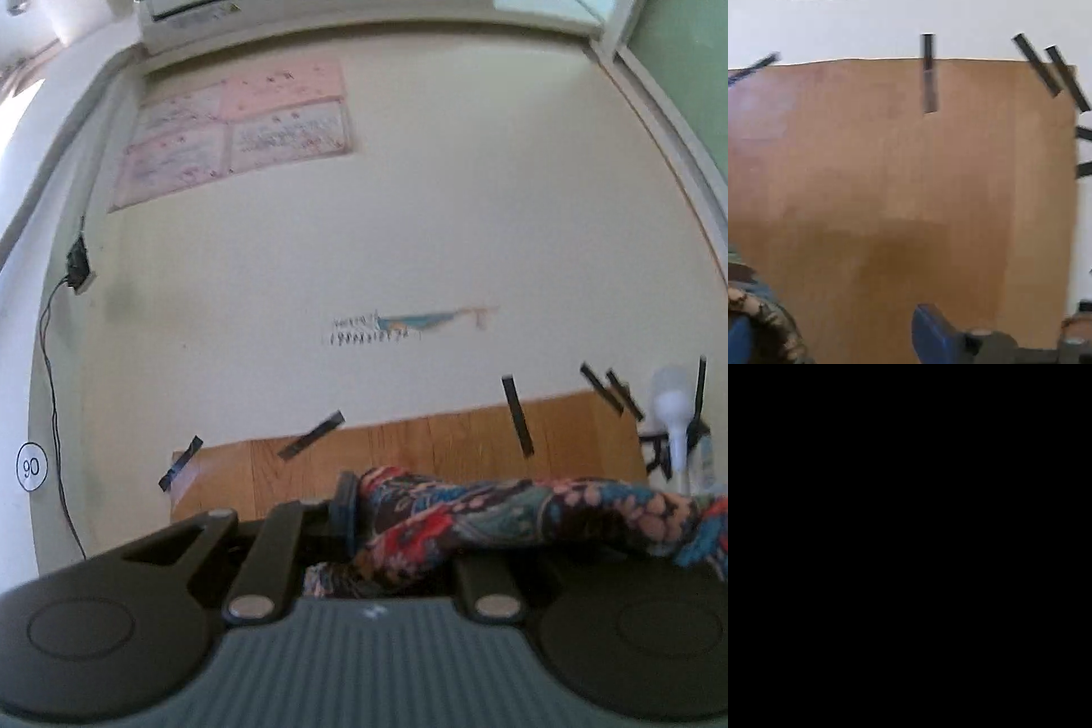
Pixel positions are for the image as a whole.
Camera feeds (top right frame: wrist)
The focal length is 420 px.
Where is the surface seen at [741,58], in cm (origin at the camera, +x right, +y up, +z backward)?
(-25.7, 19.9, -61.0)

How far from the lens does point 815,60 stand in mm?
595

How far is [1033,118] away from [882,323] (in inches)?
13.16

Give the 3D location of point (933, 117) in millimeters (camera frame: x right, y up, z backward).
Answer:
(33, 87, -566)

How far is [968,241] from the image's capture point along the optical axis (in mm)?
536

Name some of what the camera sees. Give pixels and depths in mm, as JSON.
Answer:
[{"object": "wooden board", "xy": [876, 199], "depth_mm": 566}]

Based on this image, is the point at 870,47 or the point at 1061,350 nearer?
the point at 1061,350

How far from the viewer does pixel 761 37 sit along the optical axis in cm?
61.0

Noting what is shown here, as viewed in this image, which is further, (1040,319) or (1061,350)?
(1040,319)

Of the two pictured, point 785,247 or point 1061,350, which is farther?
point 785,247

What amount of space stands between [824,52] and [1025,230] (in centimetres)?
37.3

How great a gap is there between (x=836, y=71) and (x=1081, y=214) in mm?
388

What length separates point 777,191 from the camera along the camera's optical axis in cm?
58.6

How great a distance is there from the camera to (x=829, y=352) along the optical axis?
0.546m

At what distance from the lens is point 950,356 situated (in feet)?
0.304

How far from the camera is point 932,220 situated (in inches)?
21.66

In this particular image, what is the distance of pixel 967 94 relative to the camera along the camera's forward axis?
562 millimetres

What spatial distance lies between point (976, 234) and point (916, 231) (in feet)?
0.257
